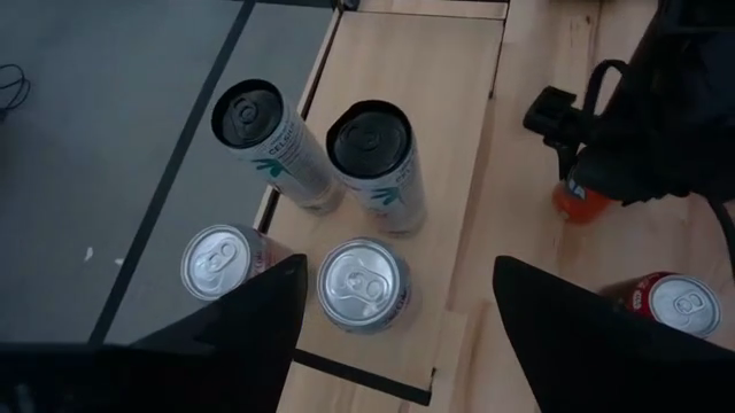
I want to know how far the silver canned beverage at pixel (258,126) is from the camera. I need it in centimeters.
about 25.2 centimeters
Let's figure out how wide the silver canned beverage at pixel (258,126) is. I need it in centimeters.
about 4.9 centimeters
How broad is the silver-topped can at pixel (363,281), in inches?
about 2.3 inches
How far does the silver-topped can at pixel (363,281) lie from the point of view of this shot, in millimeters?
about 235 millimeters
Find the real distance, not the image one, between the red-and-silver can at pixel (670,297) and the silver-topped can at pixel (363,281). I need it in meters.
about 0.286 meters
